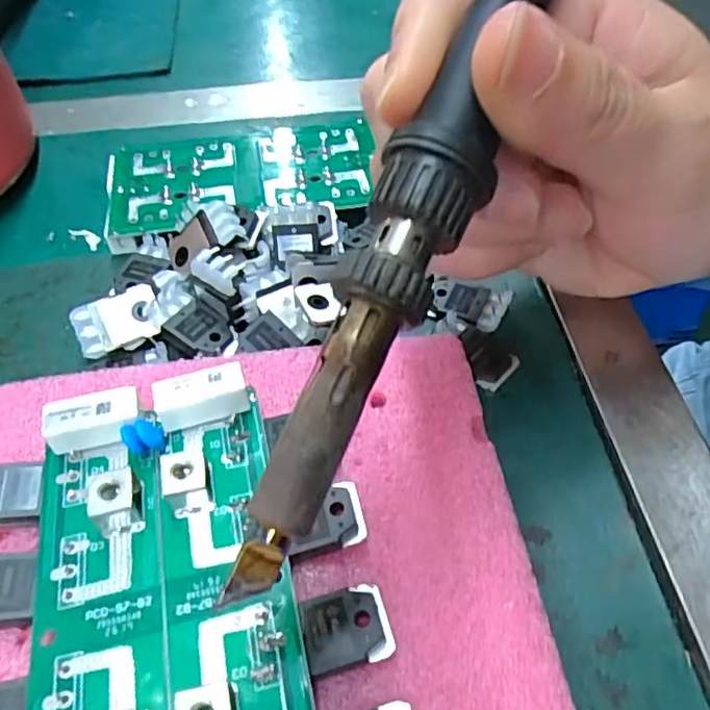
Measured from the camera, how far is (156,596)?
5.38 inches

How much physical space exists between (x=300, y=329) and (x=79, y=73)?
20.8 cm

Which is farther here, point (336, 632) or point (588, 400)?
point (588, 400)

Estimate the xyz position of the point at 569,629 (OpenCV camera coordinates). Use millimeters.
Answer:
(50, 64, 151)

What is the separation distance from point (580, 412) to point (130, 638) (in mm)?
133

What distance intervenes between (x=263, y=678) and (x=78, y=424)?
73mm

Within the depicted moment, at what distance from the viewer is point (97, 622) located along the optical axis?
0.13 m

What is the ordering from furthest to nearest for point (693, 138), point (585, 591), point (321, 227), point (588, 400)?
1. point (321, 227)
2. point (588, 400)
3. point (585, 591)
4. point (693, 138)

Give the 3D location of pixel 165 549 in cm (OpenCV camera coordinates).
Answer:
(-4.2, 4.3, 14.3)

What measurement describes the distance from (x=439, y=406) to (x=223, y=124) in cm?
17.4

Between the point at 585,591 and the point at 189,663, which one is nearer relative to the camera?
the point at 189,663

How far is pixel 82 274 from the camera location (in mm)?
229

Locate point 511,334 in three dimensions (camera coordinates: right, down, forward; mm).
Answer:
(50, -7, 207)

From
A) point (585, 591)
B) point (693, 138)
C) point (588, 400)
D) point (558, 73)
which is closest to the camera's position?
point (558, 73)

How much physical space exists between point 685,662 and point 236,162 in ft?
0.71

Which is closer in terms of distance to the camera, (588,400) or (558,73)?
(558,73)

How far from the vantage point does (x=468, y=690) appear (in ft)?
0.43

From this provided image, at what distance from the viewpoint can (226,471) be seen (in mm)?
155

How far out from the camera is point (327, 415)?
0.373ft

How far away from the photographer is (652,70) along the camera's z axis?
14.2 centimetres

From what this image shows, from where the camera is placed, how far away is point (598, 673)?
14.5 centimetres

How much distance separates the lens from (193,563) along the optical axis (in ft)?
0.46
